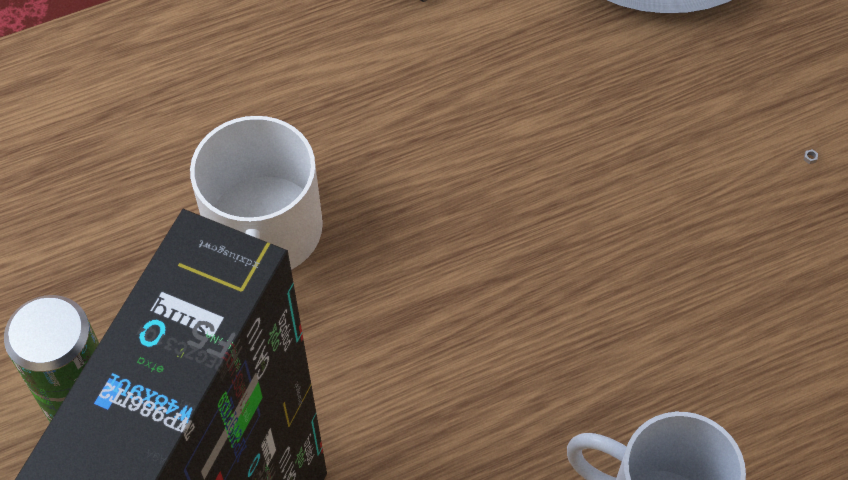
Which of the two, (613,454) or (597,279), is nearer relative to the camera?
(613,454)

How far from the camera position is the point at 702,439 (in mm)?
909

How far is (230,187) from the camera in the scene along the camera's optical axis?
1.086 m

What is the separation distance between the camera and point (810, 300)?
1.043 m

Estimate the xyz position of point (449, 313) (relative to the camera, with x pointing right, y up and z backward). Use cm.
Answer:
(1.9, -5.4, -103.8)

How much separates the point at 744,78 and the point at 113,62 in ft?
1.680

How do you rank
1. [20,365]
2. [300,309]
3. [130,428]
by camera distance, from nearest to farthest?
1. [130,428]
2. [20,365]
3. [300,309]

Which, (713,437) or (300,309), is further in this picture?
(300,309)

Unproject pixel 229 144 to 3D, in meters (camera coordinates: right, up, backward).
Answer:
(-0.143, 0.070, -1.042)

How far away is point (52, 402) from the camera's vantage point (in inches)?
36.11

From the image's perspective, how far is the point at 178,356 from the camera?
671 millimetres

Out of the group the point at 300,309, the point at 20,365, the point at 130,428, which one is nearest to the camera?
the point at 130,428

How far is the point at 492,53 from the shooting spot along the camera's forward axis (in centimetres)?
115.5

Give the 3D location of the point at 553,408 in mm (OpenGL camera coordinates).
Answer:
(92, -119, -1001)

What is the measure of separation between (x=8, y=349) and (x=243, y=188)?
26.3 cm

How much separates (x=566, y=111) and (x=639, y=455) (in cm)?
31.3

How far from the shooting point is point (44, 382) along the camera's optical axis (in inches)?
34.99

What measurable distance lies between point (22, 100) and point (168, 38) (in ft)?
0.419

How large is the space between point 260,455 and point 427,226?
324 mm

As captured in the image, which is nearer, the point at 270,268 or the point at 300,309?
the point at 270,268

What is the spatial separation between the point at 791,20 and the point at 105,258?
0.588m

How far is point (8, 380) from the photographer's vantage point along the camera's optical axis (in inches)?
39.85

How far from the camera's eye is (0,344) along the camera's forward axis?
3.367 feet
